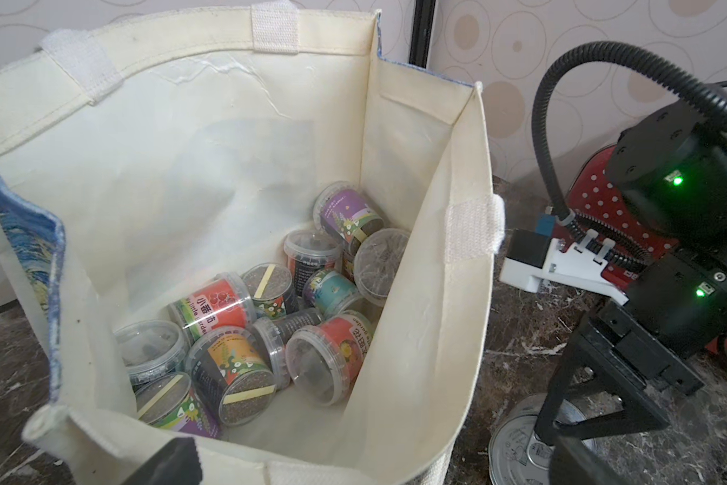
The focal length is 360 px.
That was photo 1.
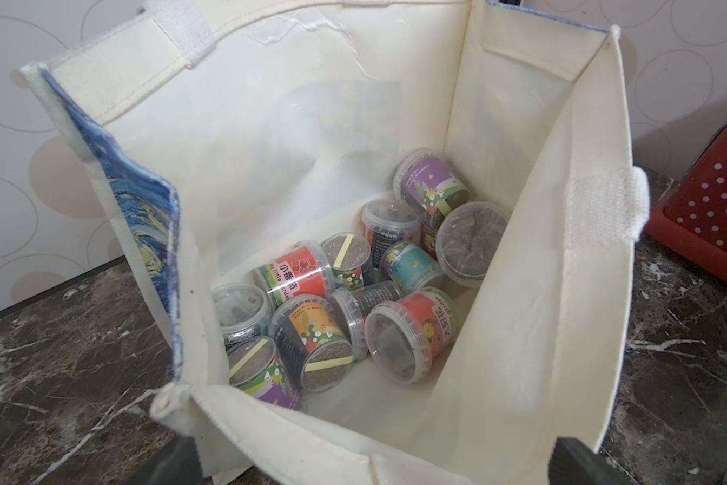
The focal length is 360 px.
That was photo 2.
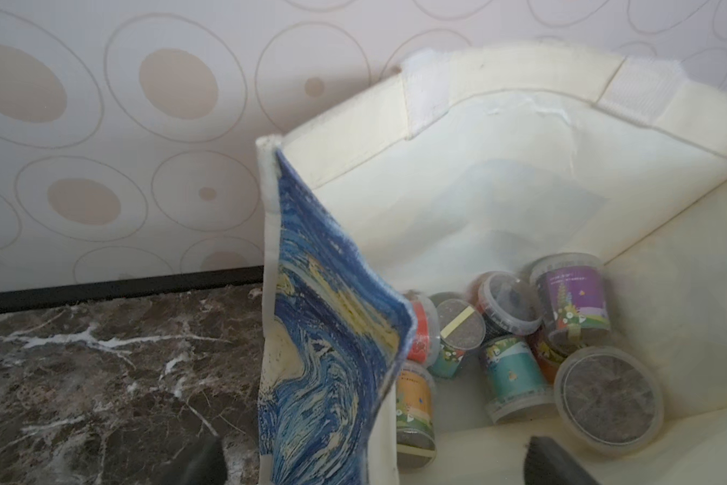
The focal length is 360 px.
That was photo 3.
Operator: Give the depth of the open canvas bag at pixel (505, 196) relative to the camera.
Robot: Looking through the camera, the open canvas bag at pixel (505, 196) is about 30.1cm away.
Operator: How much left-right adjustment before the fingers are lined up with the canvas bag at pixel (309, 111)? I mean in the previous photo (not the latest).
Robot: The TCP must translate sideways to align with the canvas bag at pixel (309, 111), by 6.1cm to the left.
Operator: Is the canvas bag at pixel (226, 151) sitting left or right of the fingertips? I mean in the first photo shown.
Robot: The side of the gripper that the canvas bag at pixel (226, 151) is on is the left.
